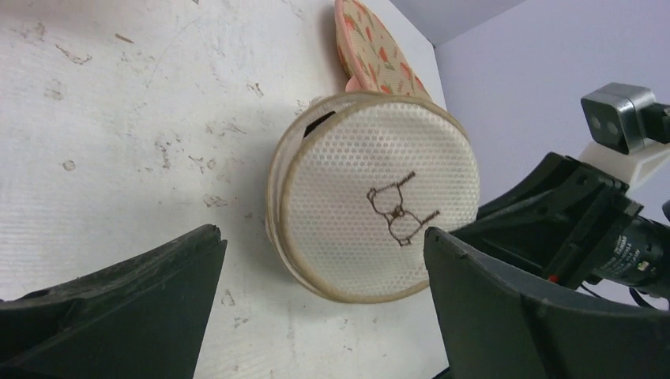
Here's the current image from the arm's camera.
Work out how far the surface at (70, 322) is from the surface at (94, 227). roughly 18.0 cm
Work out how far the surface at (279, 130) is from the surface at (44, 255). roughly 22.5 cm
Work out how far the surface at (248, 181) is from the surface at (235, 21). roughly 17.2 cm
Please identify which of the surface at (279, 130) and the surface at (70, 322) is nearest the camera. the surface at (70, 322)
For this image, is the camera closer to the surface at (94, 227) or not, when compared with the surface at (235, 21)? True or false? true
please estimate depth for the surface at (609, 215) roughly 22.9 cm
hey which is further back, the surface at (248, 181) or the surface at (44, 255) the surface at (248, 181)
